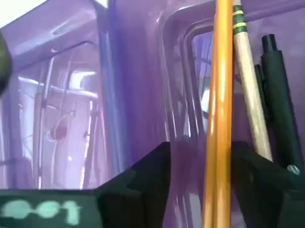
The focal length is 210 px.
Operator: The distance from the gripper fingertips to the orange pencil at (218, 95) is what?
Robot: 3.3 centimeters
